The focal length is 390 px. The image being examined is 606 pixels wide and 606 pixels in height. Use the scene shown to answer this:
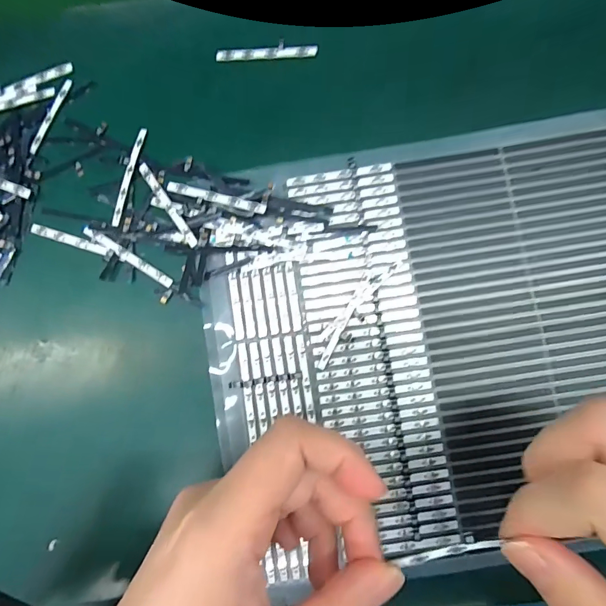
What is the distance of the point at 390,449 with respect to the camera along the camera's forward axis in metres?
0.207

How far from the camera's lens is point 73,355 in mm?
219

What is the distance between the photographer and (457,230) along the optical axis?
0.732ft

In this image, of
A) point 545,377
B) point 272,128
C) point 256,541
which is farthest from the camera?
point 272,128

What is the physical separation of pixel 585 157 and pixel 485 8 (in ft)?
0.374

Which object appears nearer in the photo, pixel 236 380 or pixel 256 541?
pixel 256 541

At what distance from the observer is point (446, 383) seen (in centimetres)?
21.2

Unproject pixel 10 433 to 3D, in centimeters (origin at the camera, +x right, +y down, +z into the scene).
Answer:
(-16.6, 7.4, 22.4)

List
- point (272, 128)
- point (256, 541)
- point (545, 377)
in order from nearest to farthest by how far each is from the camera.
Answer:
point (256, 541)
point (545, 377)
point (272, 128)

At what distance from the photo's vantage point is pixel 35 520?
21.6 cm

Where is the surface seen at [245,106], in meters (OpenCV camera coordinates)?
(-0.034, -0.118, 0.236)

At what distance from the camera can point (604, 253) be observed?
219 mm

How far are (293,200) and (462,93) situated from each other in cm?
12.9

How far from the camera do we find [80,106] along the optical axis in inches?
9.25

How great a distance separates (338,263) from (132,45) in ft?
0.597

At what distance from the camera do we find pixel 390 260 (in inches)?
8.59

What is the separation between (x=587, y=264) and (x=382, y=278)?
114 mm

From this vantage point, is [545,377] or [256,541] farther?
[545,377]

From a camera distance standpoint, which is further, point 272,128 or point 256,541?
point 272,128

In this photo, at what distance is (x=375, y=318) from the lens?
215 mm

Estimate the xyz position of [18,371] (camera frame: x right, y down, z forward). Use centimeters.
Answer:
(-16.1, 3.9, 22.4)

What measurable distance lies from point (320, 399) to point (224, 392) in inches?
2.05

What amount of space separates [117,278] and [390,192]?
161mm
